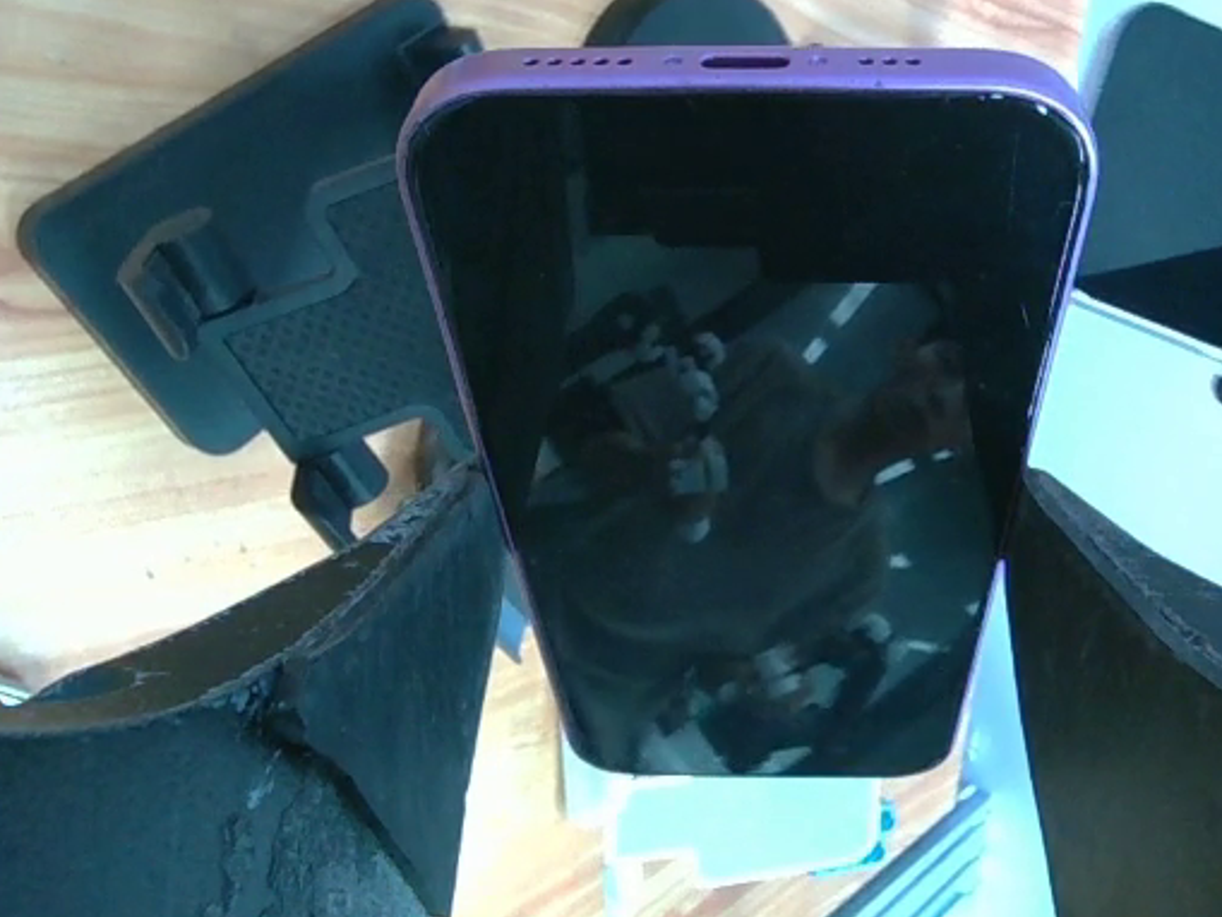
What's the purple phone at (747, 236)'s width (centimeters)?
6.8 centimeters.

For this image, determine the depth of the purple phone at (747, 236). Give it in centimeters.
10.8 centimeters.

